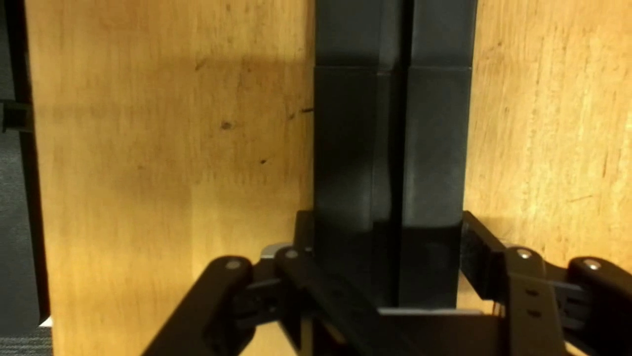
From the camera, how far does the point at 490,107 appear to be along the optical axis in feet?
0.537

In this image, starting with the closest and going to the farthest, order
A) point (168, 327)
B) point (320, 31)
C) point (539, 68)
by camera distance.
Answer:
point (168, 327), point (320, 31), point (539, 68)

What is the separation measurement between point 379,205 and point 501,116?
70mm

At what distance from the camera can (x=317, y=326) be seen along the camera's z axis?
0.334 feet

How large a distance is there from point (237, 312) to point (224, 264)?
0.015 m

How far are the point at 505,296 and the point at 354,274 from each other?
6.9cm

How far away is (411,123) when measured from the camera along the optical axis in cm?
14.6

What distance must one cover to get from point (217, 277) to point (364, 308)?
4.4cm

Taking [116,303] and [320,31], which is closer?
[320,31]

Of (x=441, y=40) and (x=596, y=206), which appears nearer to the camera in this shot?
(x=441, y=40)

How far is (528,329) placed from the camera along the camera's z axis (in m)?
0.078

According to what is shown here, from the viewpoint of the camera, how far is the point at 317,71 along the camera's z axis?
5.57 inches

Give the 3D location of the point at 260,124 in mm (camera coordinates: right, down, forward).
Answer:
(-25, -25, 161)

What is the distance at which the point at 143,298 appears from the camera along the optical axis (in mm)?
174

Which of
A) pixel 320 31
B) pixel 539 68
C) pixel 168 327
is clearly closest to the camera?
pixel 168 327

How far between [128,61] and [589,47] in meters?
0.201

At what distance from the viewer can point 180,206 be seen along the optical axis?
166mm

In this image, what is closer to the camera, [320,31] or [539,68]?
[320,31]

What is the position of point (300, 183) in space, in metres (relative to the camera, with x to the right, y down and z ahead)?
(-0.008, 0.001, 0.166)

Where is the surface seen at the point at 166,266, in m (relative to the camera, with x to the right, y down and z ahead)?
(-0.071, 0.041, 0.171)

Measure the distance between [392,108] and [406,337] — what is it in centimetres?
10.0

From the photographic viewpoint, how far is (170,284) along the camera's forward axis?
0.173 m

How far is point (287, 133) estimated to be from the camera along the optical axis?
162 mm
